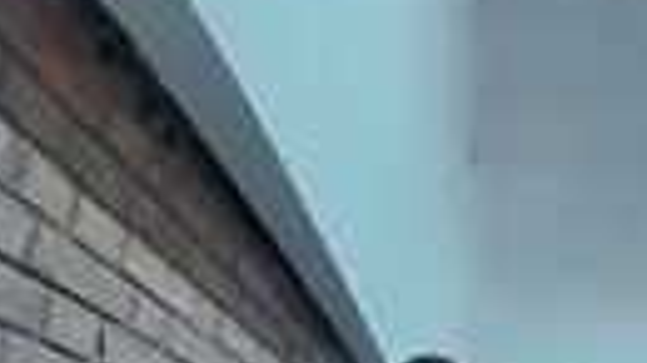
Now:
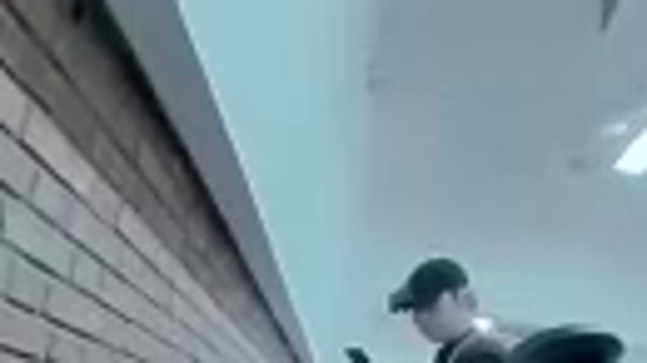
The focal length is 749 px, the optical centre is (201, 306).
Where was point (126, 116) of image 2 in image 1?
[225, 232]
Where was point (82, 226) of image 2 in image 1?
[183, 343]
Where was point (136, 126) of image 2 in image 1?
[235, 240]
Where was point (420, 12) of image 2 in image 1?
[515, 86]
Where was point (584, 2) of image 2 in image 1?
out of view
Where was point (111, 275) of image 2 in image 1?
out of view
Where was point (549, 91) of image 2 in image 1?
out of view
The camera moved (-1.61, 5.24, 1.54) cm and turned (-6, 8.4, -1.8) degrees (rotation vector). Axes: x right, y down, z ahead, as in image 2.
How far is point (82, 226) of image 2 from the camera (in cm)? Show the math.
Same point in image 1: (183, 343)
Lens distortion: small
Corrected for the turn = (183, 343) rotated by (6, -8.4, 1.8) degrees = (72, 262)
Parallax in y = 262 - 226 = 36 px
Pixels from centre = 262 - 306 = -44 px
Depth = (focal length × move down - pixels from centre × move ahead) / parallax = (749 × 5.24 - (-44) × 1.54) / 36 = (3924.76 - (-67.76)) / 36 = 3992.52 / 36 = 110.9 cm
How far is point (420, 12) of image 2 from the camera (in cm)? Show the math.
Same point in image 1: (515, 86)
Lens distortion: too large to triangulate
Estimated depth ≈ 352.1 cm
